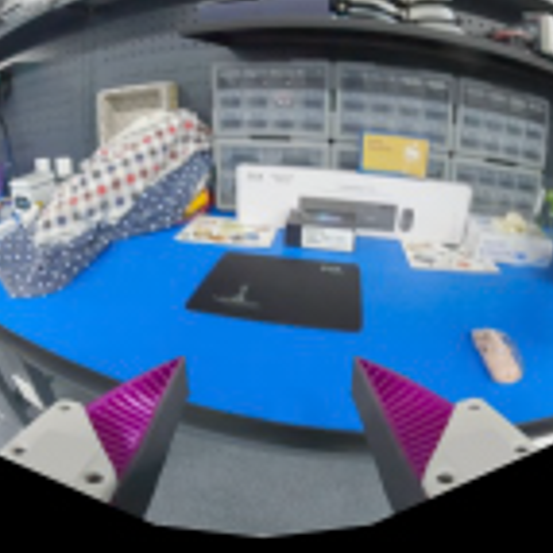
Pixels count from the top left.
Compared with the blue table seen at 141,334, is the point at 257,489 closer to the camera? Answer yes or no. no
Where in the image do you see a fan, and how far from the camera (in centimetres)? not found
